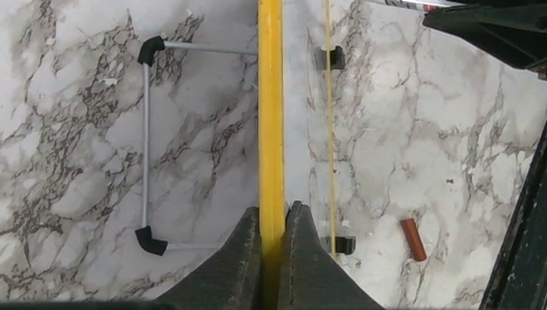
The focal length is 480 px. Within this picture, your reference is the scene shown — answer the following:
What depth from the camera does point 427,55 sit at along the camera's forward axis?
49.0 centimetres

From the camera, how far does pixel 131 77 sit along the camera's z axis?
1.189 ft

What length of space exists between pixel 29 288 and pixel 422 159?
1.133 feet

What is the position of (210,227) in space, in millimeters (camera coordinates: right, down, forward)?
(-47, 55, 370)

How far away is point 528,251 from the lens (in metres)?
0.51

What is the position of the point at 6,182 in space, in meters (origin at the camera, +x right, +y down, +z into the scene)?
(-0.172, 0.018, 0.320)

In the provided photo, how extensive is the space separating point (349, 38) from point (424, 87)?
0.315 feet

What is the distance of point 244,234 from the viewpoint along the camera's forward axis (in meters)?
0.12

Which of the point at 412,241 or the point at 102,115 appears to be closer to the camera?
the point at 102,115

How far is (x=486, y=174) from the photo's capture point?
500 mm

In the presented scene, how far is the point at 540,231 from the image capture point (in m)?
0.52

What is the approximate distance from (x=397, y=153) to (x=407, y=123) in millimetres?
34

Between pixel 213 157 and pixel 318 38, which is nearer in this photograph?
pixel 213 157

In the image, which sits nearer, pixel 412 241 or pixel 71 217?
pixel 71 217

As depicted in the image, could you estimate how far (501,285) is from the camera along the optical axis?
0.48 meters

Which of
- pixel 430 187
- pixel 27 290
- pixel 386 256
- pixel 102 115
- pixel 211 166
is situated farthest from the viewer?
pixel 430 187

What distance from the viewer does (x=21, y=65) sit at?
334 millimetres

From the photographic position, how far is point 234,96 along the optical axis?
1.292 feet

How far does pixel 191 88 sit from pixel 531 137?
0.39 meters

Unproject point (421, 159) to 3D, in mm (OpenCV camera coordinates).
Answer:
(144, 4, 465)

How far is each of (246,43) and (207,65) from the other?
0.135ft

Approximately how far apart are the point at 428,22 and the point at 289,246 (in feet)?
0.88

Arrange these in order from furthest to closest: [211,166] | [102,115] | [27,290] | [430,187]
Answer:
[430,187]
[211,166]
[102,115]
[27,290]
